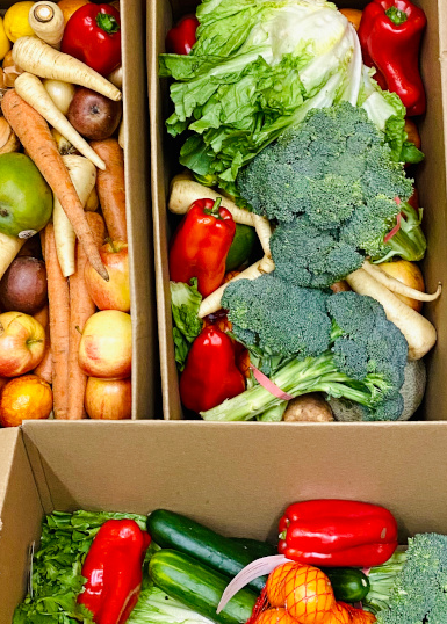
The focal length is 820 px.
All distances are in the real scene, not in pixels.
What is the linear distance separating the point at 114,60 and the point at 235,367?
1.79 feet

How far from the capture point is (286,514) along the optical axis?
1.24 metres

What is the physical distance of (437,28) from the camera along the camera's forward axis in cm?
122

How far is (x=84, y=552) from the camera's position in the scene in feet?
4.08

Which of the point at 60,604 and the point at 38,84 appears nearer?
the point at 60,604

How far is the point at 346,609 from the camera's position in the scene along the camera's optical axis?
1206 millimetres

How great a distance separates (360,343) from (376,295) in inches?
4.9

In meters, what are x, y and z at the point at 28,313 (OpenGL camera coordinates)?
(-0.33, 0.00, -1.41)

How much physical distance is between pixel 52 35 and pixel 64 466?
698 millimetres

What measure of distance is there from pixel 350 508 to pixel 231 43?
2.37 ft

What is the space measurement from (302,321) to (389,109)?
39cm

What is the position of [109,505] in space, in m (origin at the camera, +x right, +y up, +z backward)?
(-0.17, -0.29, -1.28)

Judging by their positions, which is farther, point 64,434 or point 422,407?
point 422,407

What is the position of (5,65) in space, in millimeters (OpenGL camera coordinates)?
(-381, 431, -1400)

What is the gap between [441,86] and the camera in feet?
3.94

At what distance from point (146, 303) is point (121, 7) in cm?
44

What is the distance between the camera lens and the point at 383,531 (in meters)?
1.22

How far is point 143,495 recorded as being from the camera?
1.26 metres

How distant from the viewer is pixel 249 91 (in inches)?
48.5

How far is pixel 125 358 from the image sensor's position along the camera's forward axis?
1296mm
